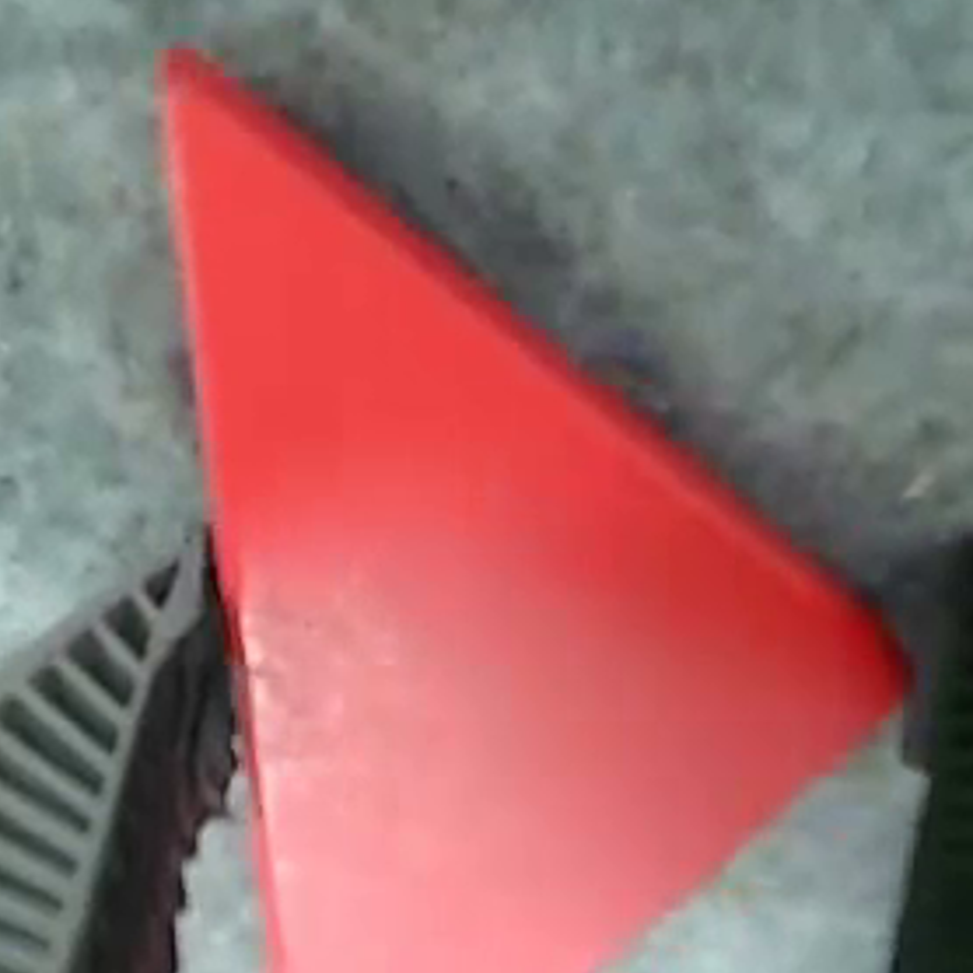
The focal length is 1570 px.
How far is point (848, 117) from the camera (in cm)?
10.3
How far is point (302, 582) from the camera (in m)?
0.107
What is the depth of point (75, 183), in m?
0.104
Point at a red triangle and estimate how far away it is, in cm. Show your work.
Location: (544, 673)
Edges: (234, 633), (807, 560)
Apparent span = sqrt((807 - 234)^2 + (633 - 560)^2) = 578 px
Actual span: about 4.0 cm
Distance from the camera = focal length * actual span / apparent span = 1570 * 4.0 / 578 = 10.9 cm
